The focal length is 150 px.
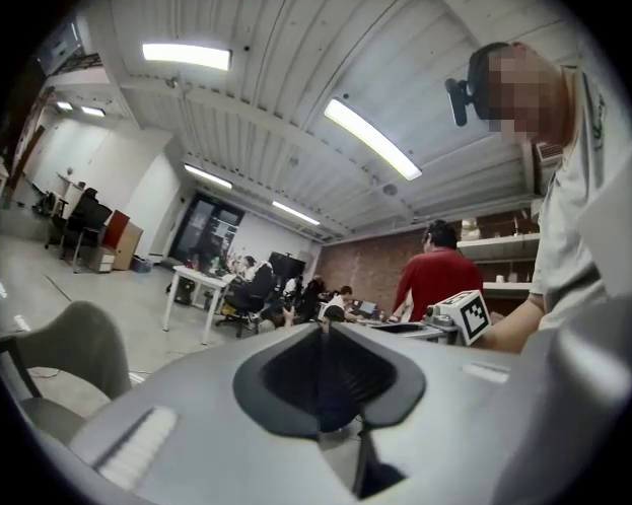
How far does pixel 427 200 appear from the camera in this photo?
7.332 feet

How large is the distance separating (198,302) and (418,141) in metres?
4.30

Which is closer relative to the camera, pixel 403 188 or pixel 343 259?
pixel 403 188

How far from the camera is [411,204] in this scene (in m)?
2.51

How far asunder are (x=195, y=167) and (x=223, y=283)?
279.9cm

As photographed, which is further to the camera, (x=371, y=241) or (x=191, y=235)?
(x=191, y=235)

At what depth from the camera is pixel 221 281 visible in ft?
5.78

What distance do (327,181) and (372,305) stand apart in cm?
250.2

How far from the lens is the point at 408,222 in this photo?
2.81 m

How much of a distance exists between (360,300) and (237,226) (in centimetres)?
424.5

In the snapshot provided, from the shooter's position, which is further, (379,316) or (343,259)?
(343,259)

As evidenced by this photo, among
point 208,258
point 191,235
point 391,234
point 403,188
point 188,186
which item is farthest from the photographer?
point 191,235

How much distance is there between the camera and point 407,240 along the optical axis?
2.71 meters

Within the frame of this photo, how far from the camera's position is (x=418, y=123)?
1.14 m

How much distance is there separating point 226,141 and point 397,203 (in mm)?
3349

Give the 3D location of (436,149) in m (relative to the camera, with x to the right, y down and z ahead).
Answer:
(1.449, -1.242, 1.326)

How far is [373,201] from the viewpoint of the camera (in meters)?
2.87

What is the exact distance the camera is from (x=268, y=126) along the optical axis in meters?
1.60

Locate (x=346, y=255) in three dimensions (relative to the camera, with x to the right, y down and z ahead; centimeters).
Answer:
(87.8, 7.5, 435.6)

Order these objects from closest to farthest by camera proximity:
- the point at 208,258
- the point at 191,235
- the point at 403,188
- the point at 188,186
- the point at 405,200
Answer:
the point at 208,258 < the point at 403,188 < the point at 405,200 < the point at 188,186 < the point at 191,235

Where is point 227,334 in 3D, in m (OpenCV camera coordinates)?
(-1.279, 1.185, 1.906)

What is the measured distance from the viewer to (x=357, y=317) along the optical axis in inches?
89.44

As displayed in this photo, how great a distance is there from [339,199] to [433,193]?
72.56 inches
